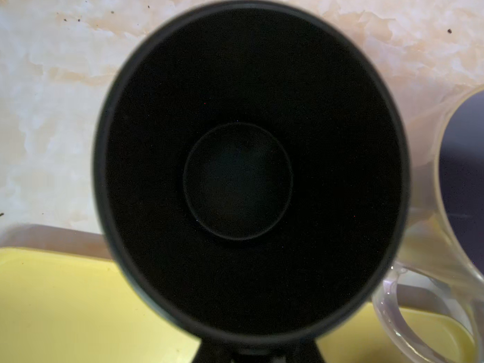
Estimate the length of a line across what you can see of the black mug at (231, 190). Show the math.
True size ≈ 7.7 cm
Edges: (94, 190), (408, 190)
Size in the image = 408 - 94 = 314 px
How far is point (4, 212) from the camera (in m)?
0.177
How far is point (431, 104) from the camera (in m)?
0.229
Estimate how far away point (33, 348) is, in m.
0.162
